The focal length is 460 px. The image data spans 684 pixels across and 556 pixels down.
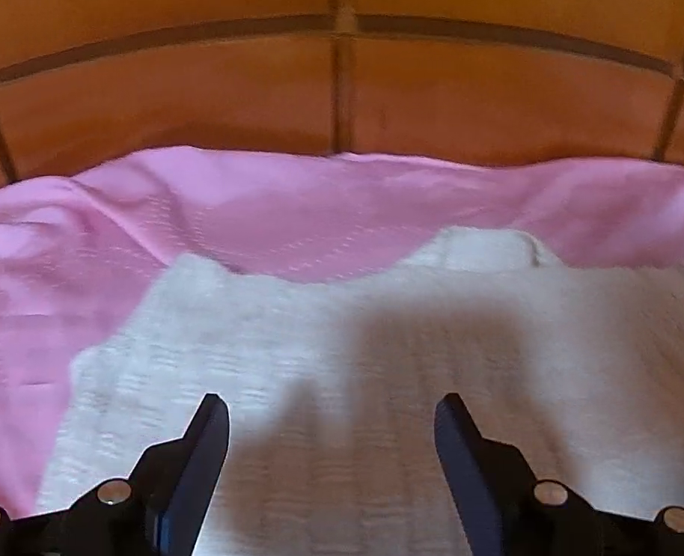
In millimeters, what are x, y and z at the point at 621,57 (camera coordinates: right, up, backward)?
(283, 225, -369)

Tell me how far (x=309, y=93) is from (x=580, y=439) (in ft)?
1.12

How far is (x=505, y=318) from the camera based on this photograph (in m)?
0.24

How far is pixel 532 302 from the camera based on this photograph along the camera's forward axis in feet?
0.85

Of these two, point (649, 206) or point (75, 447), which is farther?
point (649, 206)

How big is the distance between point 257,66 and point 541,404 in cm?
33.5

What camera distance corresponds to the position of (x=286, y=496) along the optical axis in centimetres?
16.2

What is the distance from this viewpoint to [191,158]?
38.2 centimetres

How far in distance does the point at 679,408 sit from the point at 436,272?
168mm

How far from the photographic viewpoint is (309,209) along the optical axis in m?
0.36

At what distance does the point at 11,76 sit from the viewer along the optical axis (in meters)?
0.32

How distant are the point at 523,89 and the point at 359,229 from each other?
0.22 m

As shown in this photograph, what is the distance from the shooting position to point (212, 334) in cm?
23.1

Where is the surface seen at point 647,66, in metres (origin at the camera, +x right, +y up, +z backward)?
(0.322, 0.224, -0.374)

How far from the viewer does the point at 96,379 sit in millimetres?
208

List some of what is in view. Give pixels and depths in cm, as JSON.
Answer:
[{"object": "small cream knitted sweater", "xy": [403, 389], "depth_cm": 20.4}]

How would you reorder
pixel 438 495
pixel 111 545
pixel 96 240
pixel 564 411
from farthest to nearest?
pixel 96 240 > pixel 564 411 > pixel 438 495 > pixel 111 545

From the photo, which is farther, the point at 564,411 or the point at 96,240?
the point at 96,240
